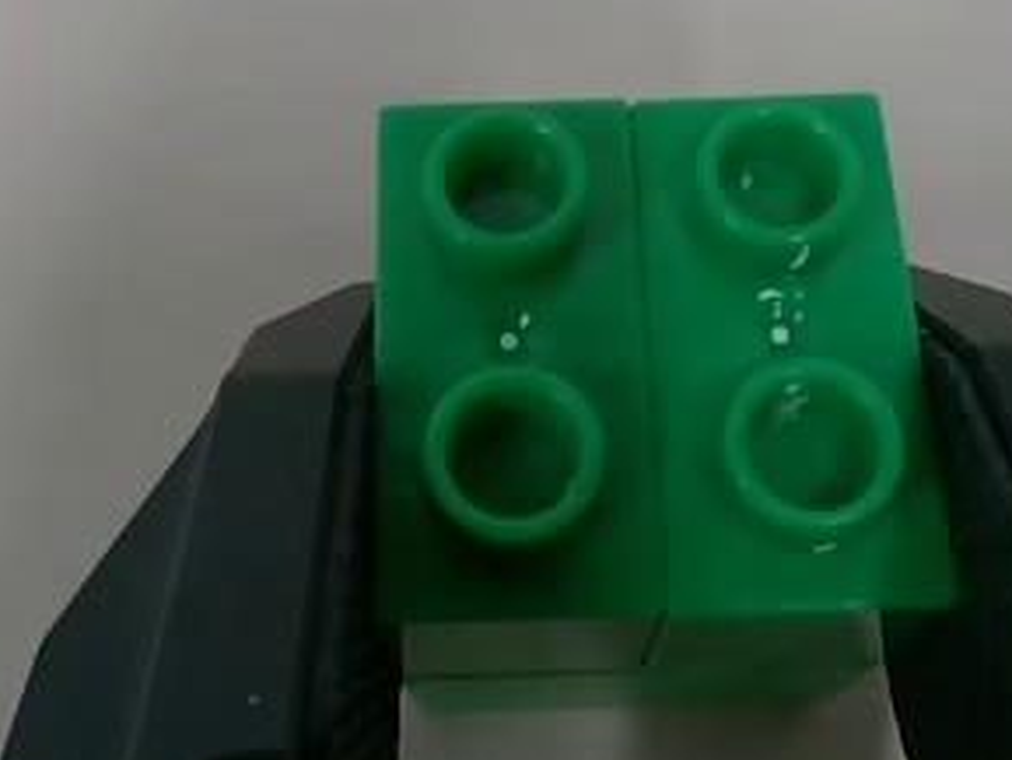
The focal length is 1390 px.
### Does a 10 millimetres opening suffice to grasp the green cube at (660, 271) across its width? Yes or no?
No.

